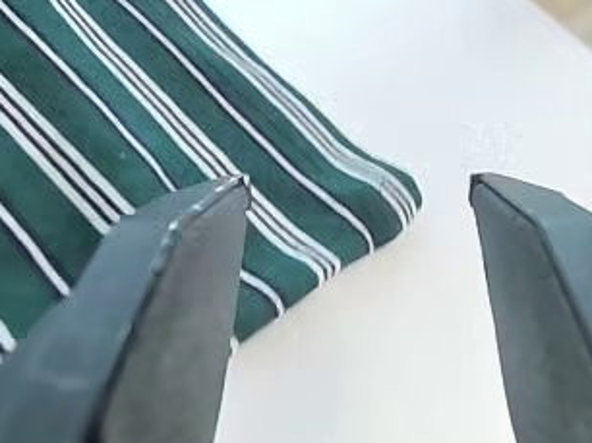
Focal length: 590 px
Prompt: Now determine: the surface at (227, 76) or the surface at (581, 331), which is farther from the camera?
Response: the surface at (227, 76)

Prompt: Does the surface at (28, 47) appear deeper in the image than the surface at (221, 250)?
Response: yep

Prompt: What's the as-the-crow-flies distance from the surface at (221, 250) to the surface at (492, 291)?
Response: 1.6 inches

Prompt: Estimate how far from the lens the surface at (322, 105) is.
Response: 8.5 inches

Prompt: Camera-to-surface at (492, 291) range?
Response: 3.4 inches

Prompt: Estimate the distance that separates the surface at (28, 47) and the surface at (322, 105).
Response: 3.8 inches

